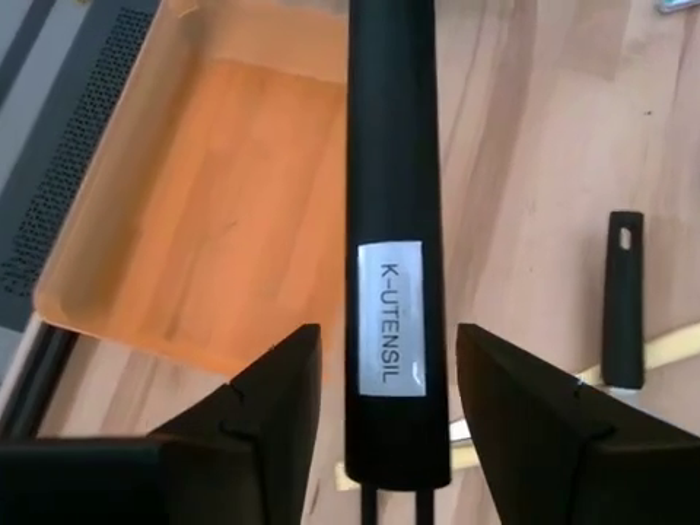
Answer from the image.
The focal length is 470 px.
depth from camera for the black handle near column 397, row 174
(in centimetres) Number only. 9.5
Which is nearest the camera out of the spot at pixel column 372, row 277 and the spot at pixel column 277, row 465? spot at pixel column 277, row 465
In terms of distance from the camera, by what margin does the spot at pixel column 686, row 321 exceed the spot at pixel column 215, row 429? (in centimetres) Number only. 27.5
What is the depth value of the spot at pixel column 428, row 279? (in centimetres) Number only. 9.1
